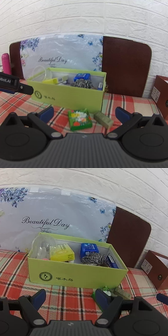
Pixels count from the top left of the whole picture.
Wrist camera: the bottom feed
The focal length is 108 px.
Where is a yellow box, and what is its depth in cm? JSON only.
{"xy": [62, 254], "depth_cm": 29.0}
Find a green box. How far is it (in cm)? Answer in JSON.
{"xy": [76, 274], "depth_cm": 27.7}
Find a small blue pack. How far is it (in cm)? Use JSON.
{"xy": [112, 261], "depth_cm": 35.3}
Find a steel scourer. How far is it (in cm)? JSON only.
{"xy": [93, 258], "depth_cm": 32.5}
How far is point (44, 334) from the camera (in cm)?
4.8
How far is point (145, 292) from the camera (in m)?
0.34
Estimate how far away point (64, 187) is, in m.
0.30
